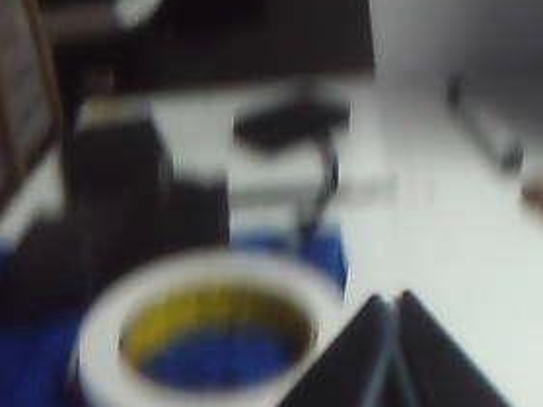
> 13 inches — is the spot at <347, 111> closer than that to the camera?
no
> From where this photo was taken, how far away is the spot at <481, 148>, in inches?
23.4 inches
> Let me know the depth of the spot at <201, 133>. [inches]
27.1 inches
> Judging by depth only, is the spot at <135, 318> nearer to the viewer than the spot at <287, 154>?
yes
> is the camera less than 10 inches away from the spot at <450, 78>
no
> How far away from the viewer does the spot at <351, 232> sit, in inches?
21.0 inches
